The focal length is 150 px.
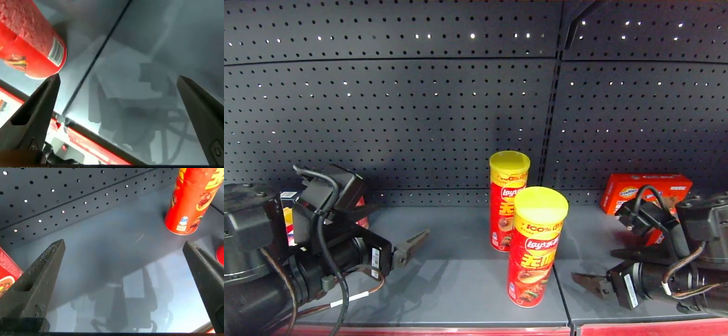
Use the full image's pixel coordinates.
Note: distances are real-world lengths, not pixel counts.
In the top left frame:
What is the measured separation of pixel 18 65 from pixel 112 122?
0.424 ft

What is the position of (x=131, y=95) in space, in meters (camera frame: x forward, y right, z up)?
(0.210, 0.026, -0.015)

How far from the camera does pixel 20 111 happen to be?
3.21 inches

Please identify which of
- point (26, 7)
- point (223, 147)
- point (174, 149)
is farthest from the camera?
point (174, 149)

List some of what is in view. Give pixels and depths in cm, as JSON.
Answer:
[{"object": "barcode panel", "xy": [56, 51], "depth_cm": 19.0}]

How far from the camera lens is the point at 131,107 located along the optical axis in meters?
0.206

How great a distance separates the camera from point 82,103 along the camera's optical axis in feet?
0.684

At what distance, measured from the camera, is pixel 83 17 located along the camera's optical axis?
0.237 m

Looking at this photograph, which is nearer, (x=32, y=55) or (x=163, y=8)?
(x=32, y=55)

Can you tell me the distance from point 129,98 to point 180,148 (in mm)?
89

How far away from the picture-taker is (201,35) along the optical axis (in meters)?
0.227

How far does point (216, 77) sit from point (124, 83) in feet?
0.417

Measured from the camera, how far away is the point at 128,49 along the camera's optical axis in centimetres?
22.5

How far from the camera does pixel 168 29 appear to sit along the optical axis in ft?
0.757

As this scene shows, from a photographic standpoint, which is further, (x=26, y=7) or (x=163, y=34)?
(x=163, y=34)

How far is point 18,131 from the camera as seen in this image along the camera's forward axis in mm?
69

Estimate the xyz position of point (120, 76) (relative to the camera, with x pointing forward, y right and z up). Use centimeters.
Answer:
(21.6, 1.1, 1.0)

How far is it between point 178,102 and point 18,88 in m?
0.224
